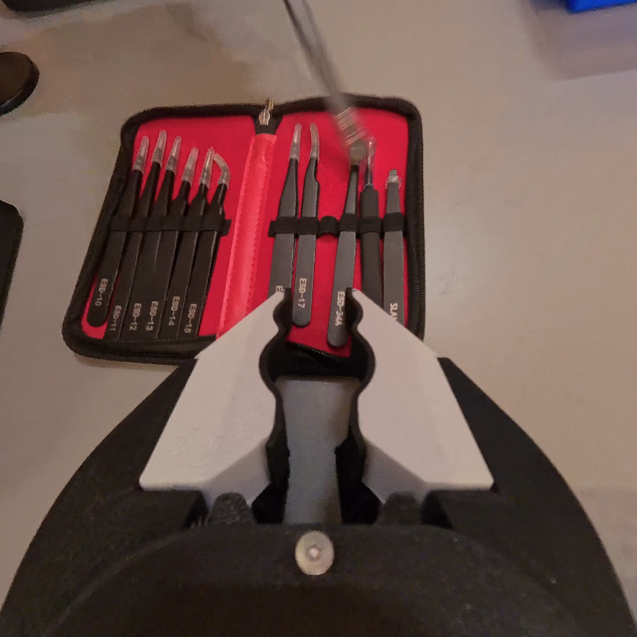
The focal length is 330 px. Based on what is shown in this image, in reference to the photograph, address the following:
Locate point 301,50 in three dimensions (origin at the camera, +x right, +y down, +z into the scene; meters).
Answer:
(-0.012, -0.186, 0.234)

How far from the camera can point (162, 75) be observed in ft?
0.79

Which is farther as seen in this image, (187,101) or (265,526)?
(187,101)

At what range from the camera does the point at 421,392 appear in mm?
83

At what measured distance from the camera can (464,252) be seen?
17.3 centimetres

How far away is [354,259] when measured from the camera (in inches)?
6.68

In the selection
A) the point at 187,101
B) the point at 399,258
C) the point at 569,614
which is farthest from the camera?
the point at 187,101

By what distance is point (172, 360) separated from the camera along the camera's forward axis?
0.545ft

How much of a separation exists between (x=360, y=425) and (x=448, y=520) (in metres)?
0.02

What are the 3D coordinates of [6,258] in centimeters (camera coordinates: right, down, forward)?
(-18.4, -3.5, 19.6)

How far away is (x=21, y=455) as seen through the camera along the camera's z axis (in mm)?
164

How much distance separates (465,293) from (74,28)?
14.21 inches

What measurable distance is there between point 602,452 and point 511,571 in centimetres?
13.1

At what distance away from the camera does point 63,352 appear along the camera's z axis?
17.9cm

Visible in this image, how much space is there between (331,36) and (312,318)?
0.684 ft

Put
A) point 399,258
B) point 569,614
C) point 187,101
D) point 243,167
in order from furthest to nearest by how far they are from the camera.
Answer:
point 187,101
point 243,167
point 399,258
point 569,614

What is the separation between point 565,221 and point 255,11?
26.2 centimetres

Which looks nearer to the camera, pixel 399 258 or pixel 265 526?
pixel 265 526

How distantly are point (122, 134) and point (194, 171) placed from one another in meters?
0.06

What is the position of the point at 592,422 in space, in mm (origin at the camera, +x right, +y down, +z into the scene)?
(119, 45, 142)

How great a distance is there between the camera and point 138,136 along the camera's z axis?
215 mm

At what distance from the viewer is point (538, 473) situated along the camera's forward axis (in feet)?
0.21

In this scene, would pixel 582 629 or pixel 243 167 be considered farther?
pixel 243 167
